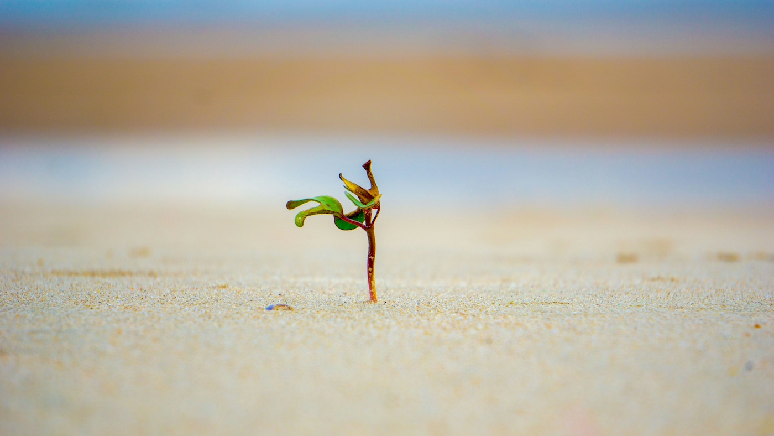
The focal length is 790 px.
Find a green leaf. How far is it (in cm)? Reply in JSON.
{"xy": [319, 210], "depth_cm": 34.9}
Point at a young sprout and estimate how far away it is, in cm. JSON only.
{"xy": [352, 218], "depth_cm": 36.3}
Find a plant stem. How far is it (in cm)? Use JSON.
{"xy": [371, 263], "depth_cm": 37.3}
